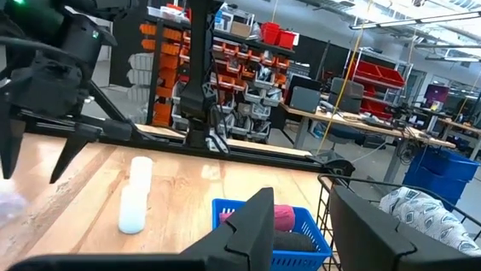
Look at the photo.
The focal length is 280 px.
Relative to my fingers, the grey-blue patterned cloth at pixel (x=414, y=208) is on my right.
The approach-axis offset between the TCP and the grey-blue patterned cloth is 9.7 inches.
